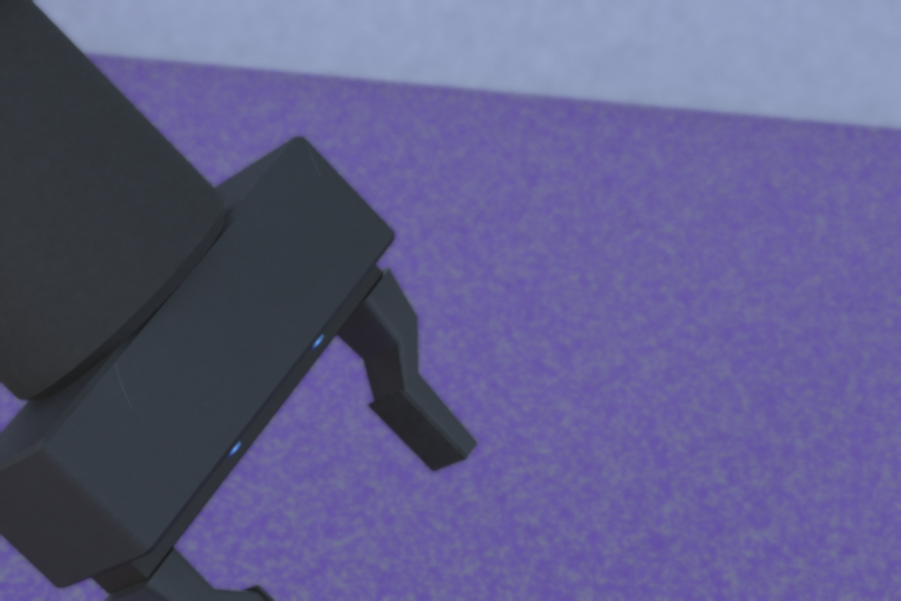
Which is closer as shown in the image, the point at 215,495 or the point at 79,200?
the point at 79,200

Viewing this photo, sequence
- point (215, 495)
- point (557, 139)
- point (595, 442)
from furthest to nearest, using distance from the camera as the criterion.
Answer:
point (557, 139)
point (595, 442)
point (215, 495)

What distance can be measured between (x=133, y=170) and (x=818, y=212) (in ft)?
8.012

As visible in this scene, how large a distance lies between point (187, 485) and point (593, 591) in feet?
5.560

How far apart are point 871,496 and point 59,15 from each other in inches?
48.94

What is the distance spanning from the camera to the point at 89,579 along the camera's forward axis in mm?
2103

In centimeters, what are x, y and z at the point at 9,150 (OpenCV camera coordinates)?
(-8.9, -3.0, 49.2)

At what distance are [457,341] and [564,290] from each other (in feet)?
0.584

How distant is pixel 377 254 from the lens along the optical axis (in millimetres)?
546

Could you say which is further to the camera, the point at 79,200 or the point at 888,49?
the point at 888,49

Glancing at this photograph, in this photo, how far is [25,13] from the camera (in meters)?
0.506

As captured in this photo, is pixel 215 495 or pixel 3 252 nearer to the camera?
pixel 3 252

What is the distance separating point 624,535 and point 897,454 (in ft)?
1.131

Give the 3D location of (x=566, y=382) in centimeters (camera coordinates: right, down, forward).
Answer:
(11.8, 8.4, 248.4)

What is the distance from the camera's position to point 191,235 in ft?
1.670

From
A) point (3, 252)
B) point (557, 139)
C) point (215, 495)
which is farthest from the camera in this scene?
point (557, 139)

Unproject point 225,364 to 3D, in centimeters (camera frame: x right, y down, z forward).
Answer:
(-4.8, 1.4, 51.6)

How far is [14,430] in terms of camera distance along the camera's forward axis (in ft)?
1.702

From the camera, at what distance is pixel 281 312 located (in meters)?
0.527

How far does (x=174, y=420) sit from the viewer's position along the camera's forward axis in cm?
50.5

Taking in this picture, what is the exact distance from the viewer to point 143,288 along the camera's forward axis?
0.501 meters

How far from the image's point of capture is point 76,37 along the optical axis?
3.042 m
